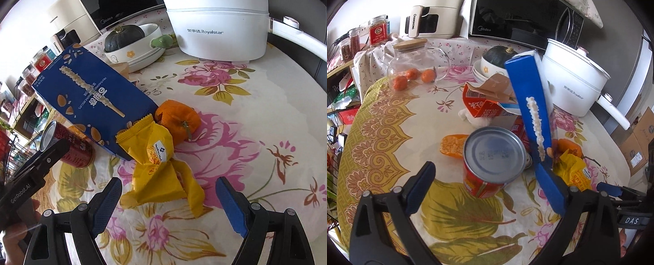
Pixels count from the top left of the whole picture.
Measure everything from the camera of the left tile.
Measured from the camera, the closer of the crumpled yellow wrapper @ x=159, y=163 and the tangerine @ x=180, y=121 is the crumpled yellow wrapper.
Of the two, the dark squash @ x=123, y=38 and the white electric pot @ x=217, y=29, the one nearest the camera is the white electric pot.
In this photo, of the point at x=159, y=237 and the blue biscuit box @ x=92, y=92, the one closer to the camera is the point at x=159, y=237.
